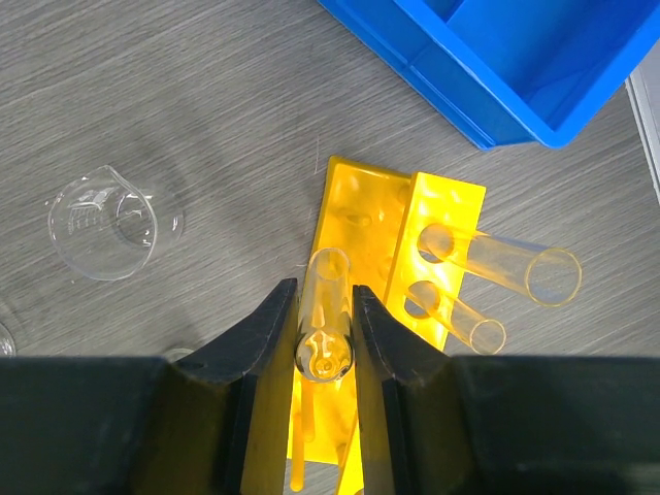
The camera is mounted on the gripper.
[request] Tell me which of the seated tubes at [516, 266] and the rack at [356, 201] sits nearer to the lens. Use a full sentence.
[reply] Looking at the seated tubes at [516, 266] and the rack at [356, 201], the camera sits closer to the seated tubes.
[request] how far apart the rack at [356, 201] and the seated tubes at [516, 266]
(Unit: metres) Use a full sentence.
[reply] Taking depth into account, the rack at [356, 201] and the seated tubes at [516, 266] are 0.164 m apart.
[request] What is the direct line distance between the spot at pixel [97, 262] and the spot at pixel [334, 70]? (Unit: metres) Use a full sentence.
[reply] Going straight from the spot at pixel [97, 262] to the spot at pixel [334, 70] covers 0.216 m.
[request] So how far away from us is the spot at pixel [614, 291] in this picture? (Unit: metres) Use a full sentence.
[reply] The spot at pixel [614, 291] has a depth from the camera of 0.330 m.
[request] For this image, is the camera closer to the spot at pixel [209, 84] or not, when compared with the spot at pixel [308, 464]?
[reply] Yes
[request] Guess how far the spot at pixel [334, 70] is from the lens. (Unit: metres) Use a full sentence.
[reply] In camera coordinates, the spot at pixel [334, 70] has a depth of 0.282 m.
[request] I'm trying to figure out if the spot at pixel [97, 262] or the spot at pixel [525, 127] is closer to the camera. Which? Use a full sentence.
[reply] Between the spot at pixel [97, 262] and the spot at pixel [525, 127], the lens is nearest to the spot at pixel [525, 127].
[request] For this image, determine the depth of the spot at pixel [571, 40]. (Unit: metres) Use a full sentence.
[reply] The camera is separated from the spot at pixel [571, 40] by 0.277 m.
